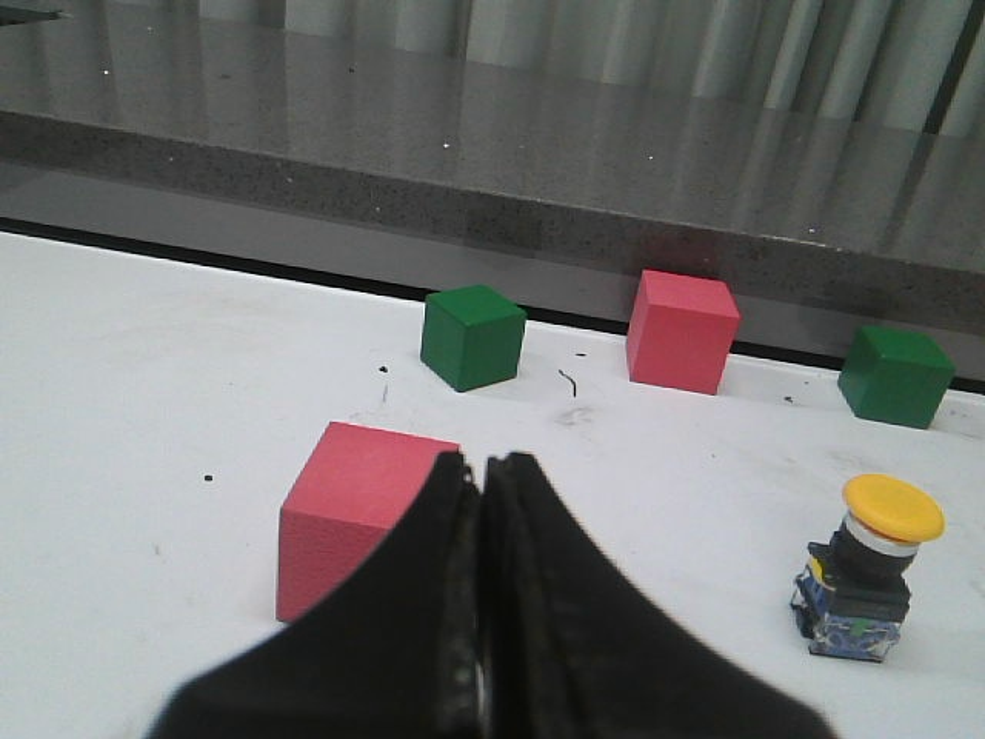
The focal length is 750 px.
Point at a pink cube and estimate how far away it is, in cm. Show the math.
Pixel: (685, 316)
Edges: (673, 386), (692, 277)
Apparent span = √((692 - 673)² + (386 - 277)²) = 111 px
Actual span ≈ 7.9 cm
Distance from the camera = focal length · actual span / apparent span = 750 · 7.9 / 111 = 53.4 cm
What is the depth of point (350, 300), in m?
0.574
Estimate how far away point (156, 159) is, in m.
0.566
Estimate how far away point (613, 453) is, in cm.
44.3
